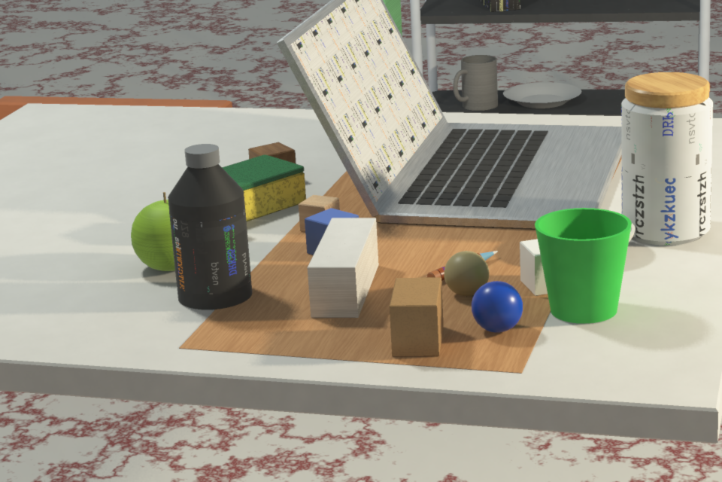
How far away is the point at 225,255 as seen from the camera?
142.9 centimetres

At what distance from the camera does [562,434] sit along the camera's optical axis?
8.474ft

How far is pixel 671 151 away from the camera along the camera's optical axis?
1.49 m

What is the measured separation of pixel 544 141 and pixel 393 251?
0.34m

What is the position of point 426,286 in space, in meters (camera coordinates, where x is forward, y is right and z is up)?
(1.345, 0.054, -0.038)

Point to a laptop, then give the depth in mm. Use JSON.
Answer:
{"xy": [429, 150], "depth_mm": 1814}

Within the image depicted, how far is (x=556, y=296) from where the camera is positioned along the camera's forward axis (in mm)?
1370

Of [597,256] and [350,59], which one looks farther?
[350,59]

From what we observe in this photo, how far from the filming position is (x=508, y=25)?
17.350 ft

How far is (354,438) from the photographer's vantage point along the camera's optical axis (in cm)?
261.1

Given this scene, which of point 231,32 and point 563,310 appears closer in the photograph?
point 563,310

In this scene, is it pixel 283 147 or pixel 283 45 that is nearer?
pixel 283 45

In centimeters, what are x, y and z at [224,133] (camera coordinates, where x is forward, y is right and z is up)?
(196.6, -16.5, 12.9)

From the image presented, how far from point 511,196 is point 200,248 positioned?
0.37m

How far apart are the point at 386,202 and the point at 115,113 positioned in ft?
1.83

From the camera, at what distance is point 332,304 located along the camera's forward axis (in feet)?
4.61

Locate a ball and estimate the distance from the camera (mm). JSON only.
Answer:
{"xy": [465, 273], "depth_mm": 1417}

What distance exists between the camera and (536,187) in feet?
5.49

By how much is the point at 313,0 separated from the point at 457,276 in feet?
14.78
